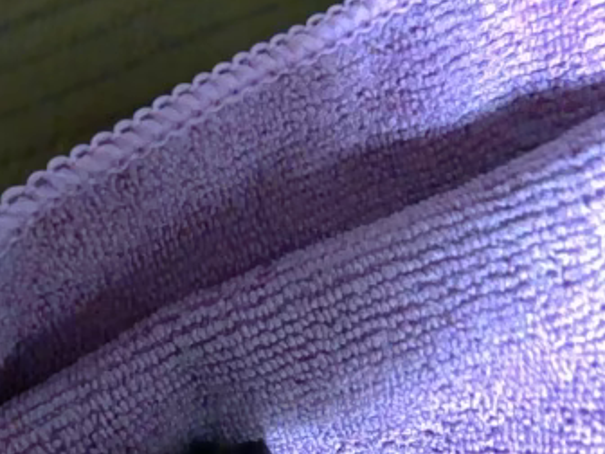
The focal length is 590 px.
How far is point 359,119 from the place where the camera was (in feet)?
0.289

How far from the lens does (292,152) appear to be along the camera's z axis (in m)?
0.086

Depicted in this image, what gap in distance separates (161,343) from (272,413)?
20 millimetres

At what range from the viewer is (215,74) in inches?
3.18

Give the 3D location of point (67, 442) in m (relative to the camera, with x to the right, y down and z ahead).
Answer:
(-0.031, 0.029, 0.073)

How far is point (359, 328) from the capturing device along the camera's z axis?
0.084m

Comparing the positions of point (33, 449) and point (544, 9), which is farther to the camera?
point (544, 9)

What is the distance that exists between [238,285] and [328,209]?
0.018 meters

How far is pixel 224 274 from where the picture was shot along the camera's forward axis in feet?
0.280

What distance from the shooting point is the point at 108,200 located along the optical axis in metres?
0.078

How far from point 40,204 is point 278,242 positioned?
0.111 ft

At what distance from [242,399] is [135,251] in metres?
0.026

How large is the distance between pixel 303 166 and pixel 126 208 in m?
0.026

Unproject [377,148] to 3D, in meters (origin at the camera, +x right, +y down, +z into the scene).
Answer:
(0.011, -0.011, 0.090)

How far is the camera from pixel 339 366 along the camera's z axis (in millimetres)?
84

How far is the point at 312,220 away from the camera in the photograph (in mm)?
88

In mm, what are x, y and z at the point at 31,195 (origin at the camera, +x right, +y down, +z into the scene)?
(-35, -4, 73)

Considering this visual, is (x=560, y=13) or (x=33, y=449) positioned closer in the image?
(x=33, y=449)

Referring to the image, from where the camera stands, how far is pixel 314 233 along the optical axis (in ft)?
0.291

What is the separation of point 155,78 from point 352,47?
2.8 cm
